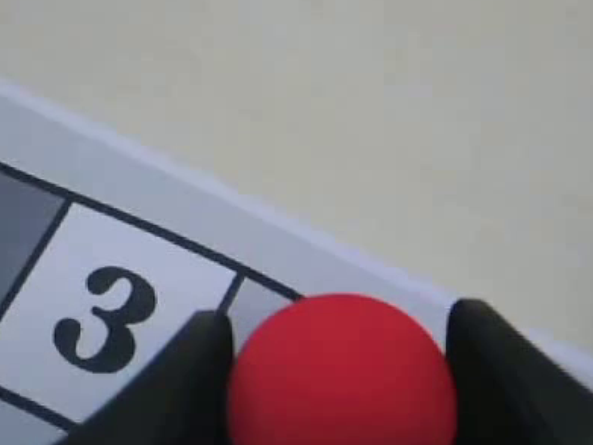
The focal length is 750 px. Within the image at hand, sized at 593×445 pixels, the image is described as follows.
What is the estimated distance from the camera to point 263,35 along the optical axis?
194mm

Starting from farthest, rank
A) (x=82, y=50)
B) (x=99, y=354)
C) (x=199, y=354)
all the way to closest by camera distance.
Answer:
(x=82, y=50)
(x=99, y=354)
(x=199, y=354)

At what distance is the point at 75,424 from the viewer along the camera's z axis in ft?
0.54

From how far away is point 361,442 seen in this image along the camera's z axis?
10.5 cm

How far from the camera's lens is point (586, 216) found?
0.18 m

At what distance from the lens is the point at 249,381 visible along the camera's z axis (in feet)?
0.36

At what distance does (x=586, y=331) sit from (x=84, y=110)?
131 mm

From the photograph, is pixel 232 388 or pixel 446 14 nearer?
pixel 232 388

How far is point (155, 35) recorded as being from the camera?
19.5 cm

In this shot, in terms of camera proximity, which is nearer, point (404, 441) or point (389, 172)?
point (404, 441)

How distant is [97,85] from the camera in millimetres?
190

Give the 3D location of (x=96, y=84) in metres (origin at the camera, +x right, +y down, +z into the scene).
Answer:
(-0.051, -0.035, 0.191)

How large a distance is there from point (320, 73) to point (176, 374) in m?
0.11

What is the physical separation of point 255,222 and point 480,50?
7.3 centimetres

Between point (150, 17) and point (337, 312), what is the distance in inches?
4.49

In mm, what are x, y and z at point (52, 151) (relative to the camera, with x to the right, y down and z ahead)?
(-60, -18, 185)

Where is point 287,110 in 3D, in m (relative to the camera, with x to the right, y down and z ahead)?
(-0.002, -0.028, 0.187)

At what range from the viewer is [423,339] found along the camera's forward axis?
114mm

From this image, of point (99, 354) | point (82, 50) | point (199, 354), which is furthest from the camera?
point (82, 50)

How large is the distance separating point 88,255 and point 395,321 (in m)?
0.09

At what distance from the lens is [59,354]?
0.558 feet

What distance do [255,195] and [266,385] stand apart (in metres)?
0.08

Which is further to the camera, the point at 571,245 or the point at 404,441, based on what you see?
the point at 571,245
